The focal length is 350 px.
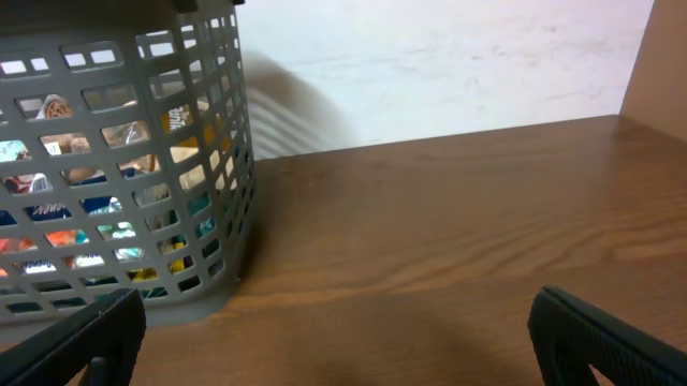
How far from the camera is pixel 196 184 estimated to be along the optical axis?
0.259 meters

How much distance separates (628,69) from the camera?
0.605 meters

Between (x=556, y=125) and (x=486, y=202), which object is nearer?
(x=486, y=202)

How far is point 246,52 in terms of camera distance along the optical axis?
544 mm

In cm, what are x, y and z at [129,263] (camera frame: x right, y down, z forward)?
(-16.3, 5.6, 26.8)

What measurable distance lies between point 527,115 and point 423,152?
218mm

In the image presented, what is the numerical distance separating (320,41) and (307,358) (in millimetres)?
457

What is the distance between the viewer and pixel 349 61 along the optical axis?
1.852ft

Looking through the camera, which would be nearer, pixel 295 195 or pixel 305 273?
pixel 305 273

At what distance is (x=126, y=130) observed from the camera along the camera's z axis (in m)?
0.225

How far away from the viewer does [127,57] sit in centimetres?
19.3

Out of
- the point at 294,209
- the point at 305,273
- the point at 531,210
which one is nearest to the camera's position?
the point at 305,273

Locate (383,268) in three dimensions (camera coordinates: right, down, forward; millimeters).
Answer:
(45, 80, 361)

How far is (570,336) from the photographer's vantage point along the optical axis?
7.7 centimetres

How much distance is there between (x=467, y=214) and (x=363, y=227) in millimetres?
128

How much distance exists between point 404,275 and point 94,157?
0.904ft

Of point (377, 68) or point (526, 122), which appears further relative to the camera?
point (526, 122)

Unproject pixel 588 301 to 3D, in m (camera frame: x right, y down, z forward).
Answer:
(0.213, 0.095, 0.296)

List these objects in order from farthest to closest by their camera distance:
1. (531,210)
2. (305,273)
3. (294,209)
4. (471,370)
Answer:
(294,209) > (531,210) > (305,273) > (471,370)

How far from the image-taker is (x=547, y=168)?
49.8 centimetres

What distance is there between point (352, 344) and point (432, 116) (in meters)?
0.450

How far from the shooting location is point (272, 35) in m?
0.536

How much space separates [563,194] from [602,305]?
0.183 metres
